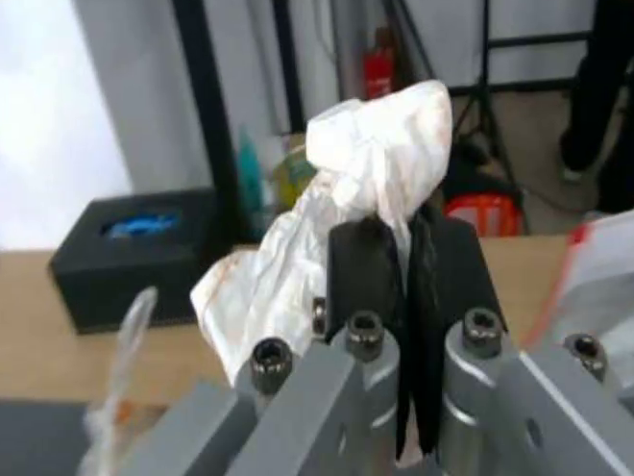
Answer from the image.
Need depth of the tissue at (364, 165) from the camera. Measure in centimeters. Leave out the unit. -> 12.6
As seen in the photo, which lies farther from the camera: the spot at pixel (186, 173) or the spot at pixel (538, 202)? -> spot at pixel (538, 202)
which is deeper the spot at pixel (12, 139) or the spot at pixel (596, 1) -> spot at pixel (596, 1)
depth check: the spot at pixel (552, 202) vs the spot at pixel (264, 193), which is farther -> spot at pixel (552, 202)
Give me the range from the camera to the spot at pixel (246, 160). Measure in centimeters. Leave out the unit. -> 101.5
